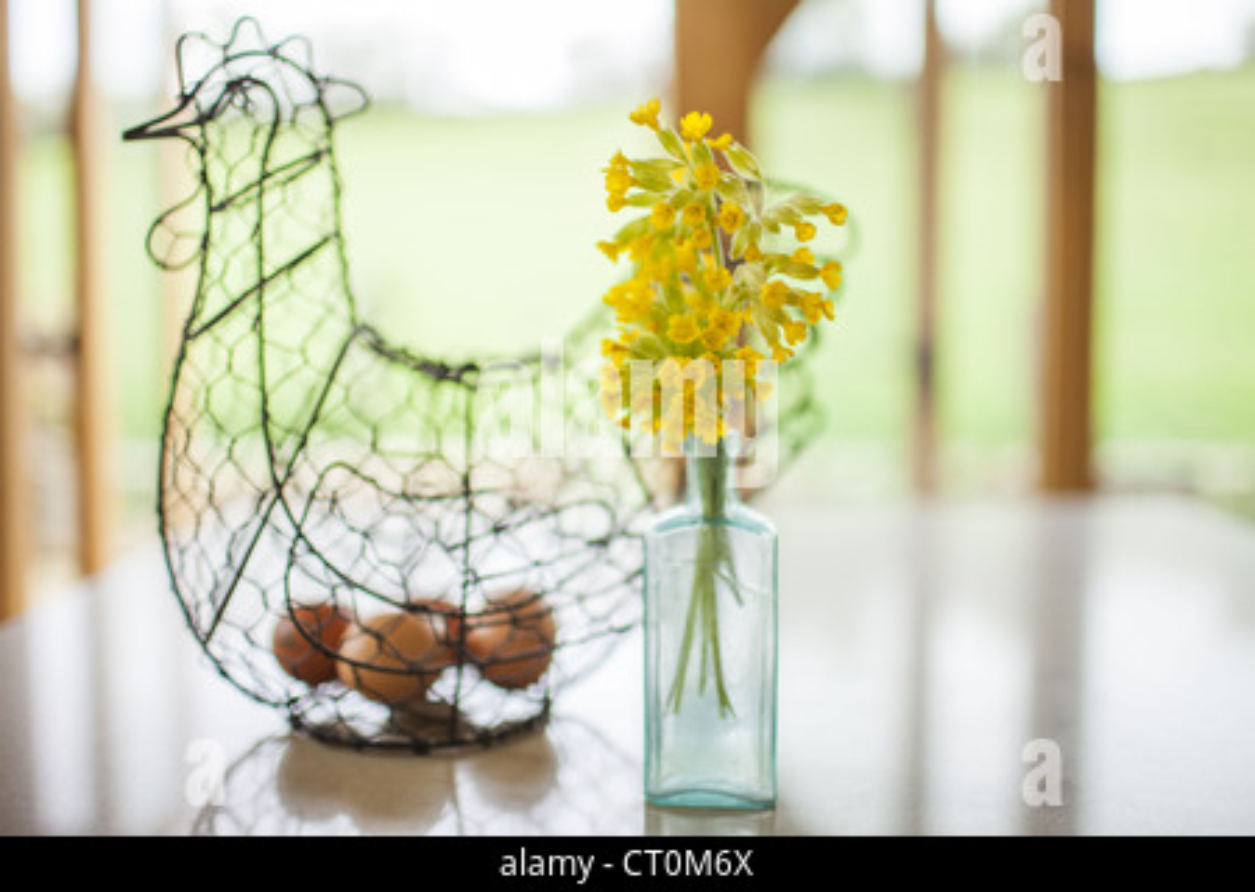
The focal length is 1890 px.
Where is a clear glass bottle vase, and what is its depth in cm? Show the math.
Pixel: (709, 648)
Opposite edges: (709, 806), (720, 444)
Apparent span = √((720 - 709)² + (806 - 444)²) = 362 px
Physical span ≈ 15.3 cm
Depth = focal length · physical span / apparent span = 1890 · 15.3 / 362 = 79.9 cm
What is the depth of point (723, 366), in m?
0.748
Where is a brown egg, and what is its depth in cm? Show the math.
Pixel: (391, 656)
Opposite edges: (338, 664), (450, 650)
Apparent span = √((450 - 338)² + (664 - 650)²) = 113 px
Physical span ≈ 5.0 cm
Depth = focal length · physical span / apparent span = 1890 · 5.0 / 113 = 83.6 cm
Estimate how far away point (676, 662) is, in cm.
79.4
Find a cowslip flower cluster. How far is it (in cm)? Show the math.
Pixel: (706, 282)
Opposite edges: (676, 447), (709, 115)
Apparent span = √((709 - 676)² + (447 - 115)²) = 334 px
Physical span ≈ 13.3 cm
Depth = focal length · physical span / apparent span = 1890 · 13.3 / 334 = 75.3 cm
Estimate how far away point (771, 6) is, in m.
1.122
